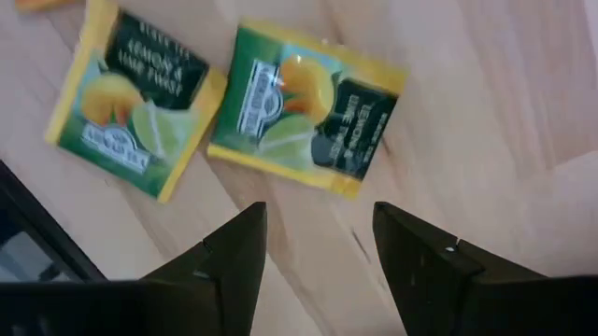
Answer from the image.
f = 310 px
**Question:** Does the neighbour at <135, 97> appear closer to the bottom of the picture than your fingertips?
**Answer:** no

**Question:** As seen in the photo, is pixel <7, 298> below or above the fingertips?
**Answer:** below

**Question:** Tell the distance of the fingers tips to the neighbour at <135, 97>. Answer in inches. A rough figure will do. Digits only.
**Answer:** 4

